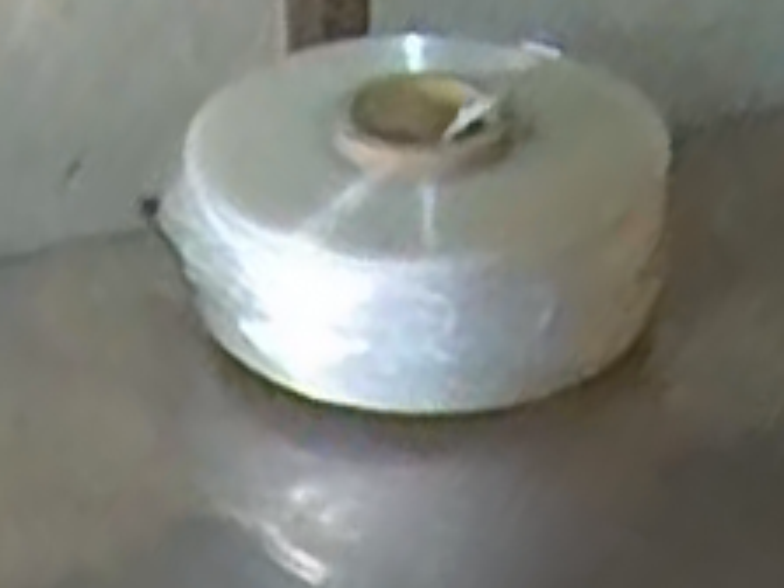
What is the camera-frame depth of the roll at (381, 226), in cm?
115.2
